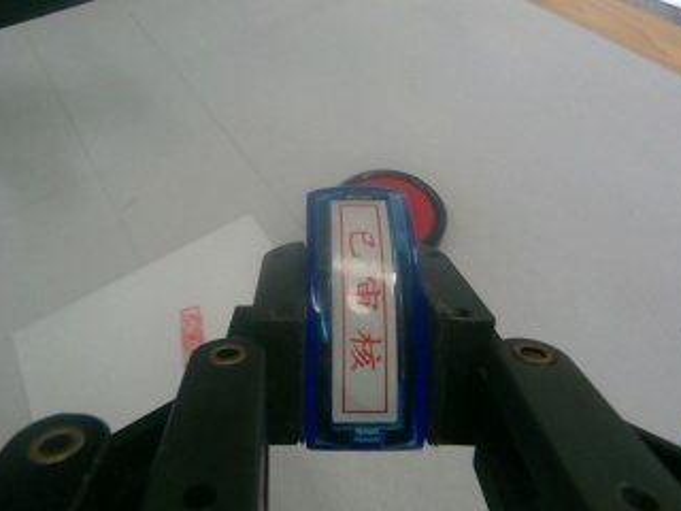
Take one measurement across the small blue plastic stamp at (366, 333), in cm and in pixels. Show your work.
Physical span ≈ 5.0 cm
Endpoints: (366, 188), (366, 448)
Apparent span = 448 - 188 = 260 px
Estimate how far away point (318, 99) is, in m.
0.349
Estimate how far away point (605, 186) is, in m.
0.280
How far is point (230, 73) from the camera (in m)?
0.376
